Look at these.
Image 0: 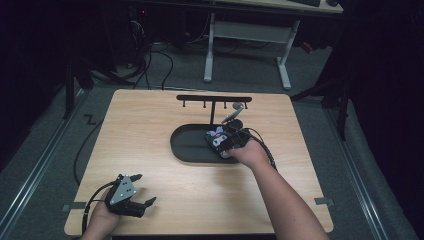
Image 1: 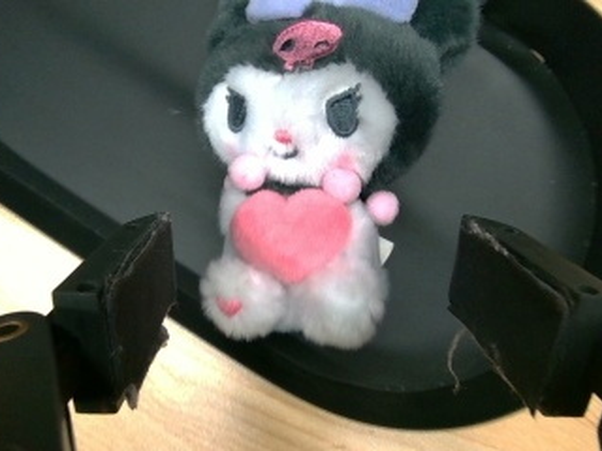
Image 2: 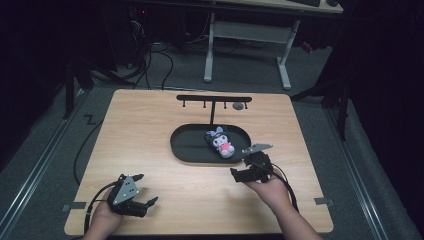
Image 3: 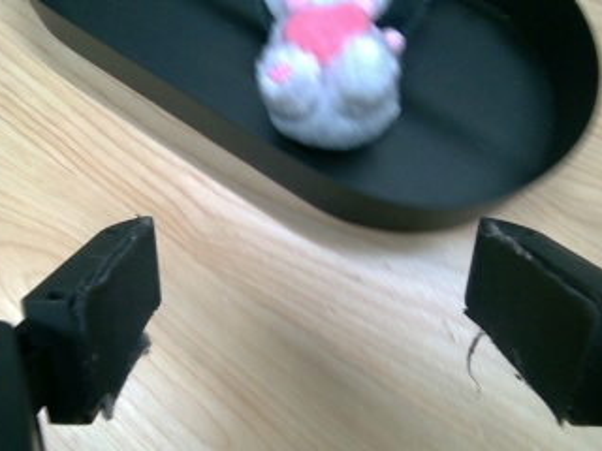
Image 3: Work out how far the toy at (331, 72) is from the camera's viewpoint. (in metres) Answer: 0.150 meters
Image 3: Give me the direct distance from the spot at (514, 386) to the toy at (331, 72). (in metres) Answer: 0.135 meters
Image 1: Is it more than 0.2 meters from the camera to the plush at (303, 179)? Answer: No
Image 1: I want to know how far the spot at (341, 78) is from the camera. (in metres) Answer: 0.108 meters
